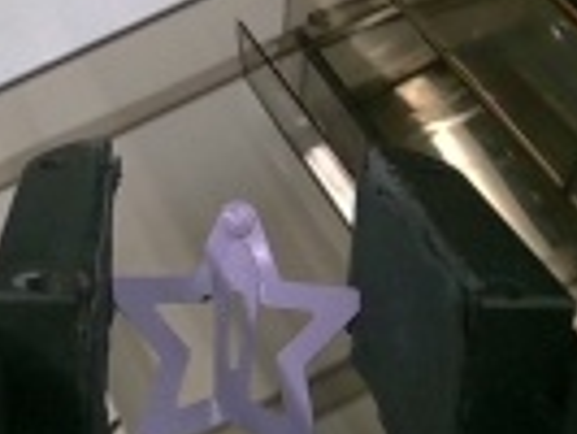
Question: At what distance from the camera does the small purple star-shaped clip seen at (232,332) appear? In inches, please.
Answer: 3.6

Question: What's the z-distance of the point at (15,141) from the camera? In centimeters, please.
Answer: 18.0

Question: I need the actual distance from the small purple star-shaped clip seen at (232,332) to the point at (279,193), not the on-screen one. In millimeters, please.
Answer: 141

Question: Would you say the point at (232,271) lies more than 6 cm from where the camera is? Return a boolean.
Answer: true

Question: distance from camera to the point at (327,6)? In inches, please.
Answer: 7.4

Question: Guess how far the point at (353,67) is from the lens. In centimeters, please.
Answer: 18.7

